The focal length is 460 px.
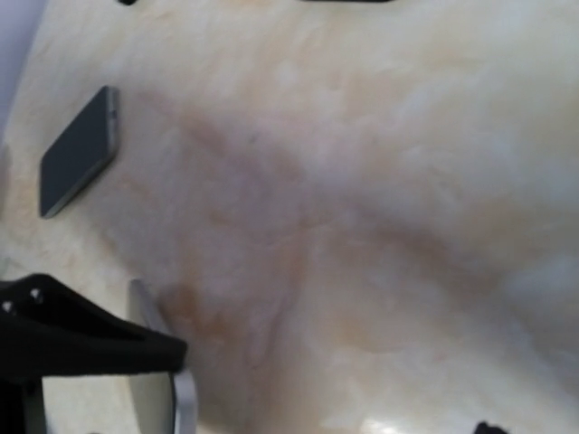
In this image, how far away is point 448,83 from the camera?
16.8cm

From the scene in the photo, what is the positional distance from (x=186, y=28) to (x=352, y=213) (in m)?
0.198

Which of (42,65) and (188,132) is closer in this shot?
(188,132)

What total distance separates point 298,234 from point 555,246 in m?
0.109

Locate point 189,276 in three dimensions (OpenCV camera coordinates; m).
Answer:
(-0.054, 0.033, 0.257)

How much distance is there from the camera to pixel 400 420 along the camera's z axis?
160mm

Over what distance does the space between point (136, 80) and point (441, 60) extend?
0.250 meters

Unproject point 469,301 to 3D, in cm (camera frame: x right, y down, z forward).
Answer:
(6.3, 2.9, 15.1)

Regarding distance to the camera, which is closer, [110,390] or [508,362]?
[508,362]

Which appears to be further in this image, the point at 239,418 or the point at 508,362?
the point at 239,418

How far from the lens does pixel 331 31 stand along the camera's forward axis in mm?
213

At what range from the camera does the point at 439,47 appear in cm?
17.3

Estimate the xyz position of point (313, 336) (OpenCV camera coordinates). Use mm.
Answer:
(12, 51, 193)

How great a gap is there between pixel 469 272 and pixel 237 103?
0.157 metres

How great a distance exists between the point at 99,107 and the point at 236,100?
168 mm

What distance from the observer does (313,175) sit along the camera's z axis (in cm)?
20.7

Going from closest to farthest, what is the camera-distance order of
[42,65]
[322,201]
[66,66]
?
[322,201], [66,66], [42,65]

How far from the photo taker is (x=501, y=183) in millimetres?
150

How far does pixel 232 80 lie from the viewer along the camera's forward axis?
258 millimetres

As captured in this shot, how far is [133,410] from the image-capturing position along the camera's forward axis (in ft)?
0.916

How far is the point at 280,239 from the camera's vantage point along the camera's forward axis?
214mm

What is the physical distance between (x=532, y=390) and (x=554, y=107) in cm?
9.3

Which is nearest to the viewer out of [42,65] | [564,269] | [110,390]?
[564,269]
